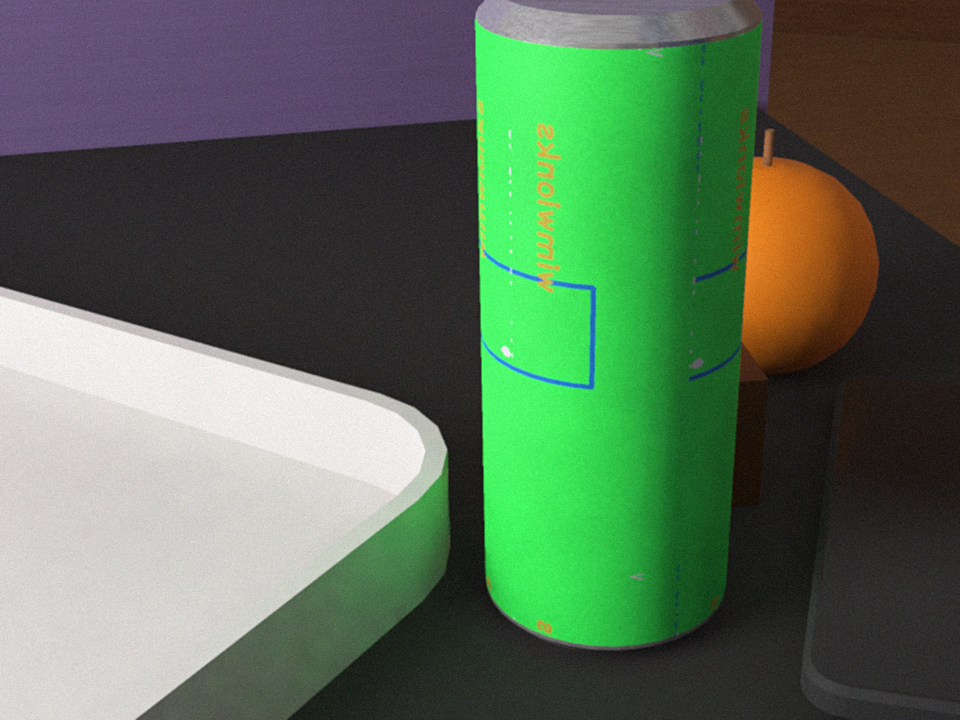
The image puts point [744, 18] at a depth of 26.1 cm.
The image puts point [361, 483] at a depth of 36.9 cm.
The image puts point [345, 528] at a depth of 35.0 cm.
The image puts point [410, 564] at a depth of 32.0 cm.
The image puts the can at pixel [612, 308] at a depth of 27.1 cm.
